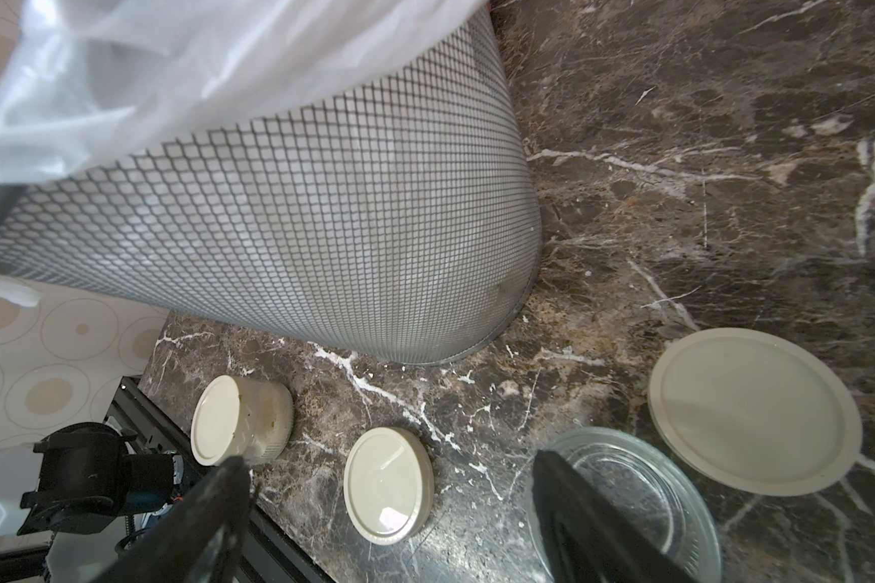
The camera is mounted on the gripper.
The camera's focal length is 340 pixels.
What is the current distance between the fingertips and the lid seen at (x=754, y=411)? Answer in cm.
21.0
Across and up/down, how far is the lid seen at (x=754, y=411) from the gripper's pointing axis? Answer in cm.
right: 19.1, down: 5.1
